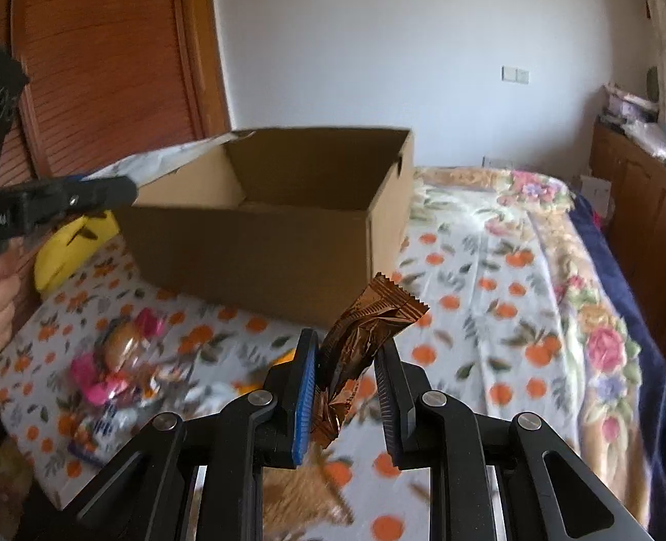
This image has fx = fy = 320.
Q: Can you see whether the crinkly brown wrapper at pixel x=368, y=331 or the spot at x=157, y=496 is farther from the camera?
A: crinkly brown wrapper at pixel x=368, y=331
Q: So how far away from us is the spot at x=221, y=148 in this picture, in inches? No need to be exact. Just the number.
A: 18
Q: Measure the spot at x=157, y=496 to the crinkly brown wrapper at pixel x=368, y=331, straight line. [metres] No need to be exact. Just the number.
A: 0.08
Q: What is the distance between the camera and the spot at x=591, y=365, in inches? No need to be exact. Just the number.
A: 18
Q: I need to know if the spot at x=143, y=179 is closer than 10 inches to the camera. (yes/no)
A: yes
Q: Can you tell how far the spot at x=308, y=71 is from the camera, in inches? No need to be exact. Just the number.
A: 69
